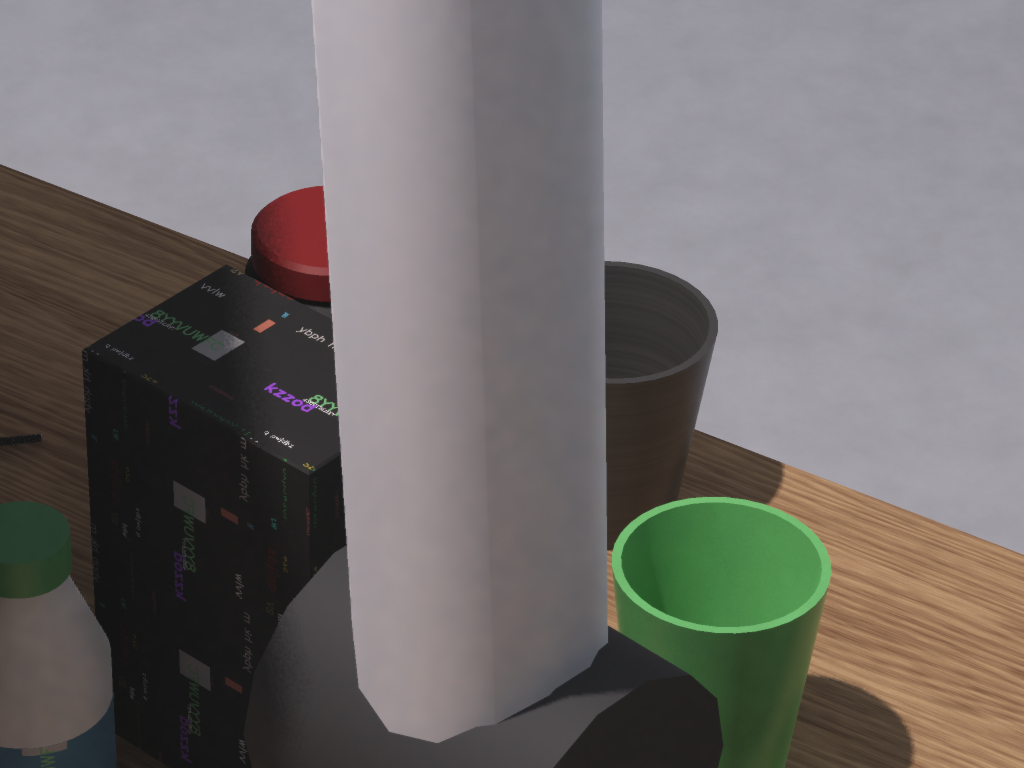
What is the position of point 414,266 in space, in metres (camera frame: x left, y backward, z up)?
(0.024, -0.955, 0.029)

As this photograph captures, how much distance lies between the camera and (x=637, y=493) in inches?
53.34

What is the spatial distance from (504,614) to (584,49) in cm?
17.2

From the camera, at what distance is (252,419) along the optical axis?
116.8cm

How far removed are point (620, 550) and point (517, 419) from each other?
0.242m

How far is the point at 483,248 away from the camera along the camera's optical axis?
950mm

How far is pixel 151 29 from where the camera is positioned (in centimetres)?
308.6

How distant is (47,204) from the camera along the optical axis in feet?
5.077

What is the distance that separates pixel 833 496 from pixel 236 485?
304 mm

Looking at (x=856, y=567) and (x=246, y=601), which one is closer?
(x=246, y=601)

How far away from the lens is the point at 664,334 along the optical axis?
1.378 meters

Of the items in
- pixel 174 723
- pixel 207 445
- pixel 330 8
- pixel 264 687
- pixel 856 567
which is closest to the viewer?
pixel 330 8

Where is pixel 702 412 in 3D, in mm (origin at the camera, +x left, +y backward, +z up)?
(-133, -2677, -20)

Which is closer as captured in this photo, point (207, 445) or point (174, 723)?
point (207, 445)

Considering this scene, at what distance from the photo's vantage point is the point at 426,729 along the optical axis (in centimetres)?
105.7

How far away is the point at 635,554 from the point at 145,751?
0.590ft

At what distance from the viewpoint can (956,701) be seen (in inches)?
51.53
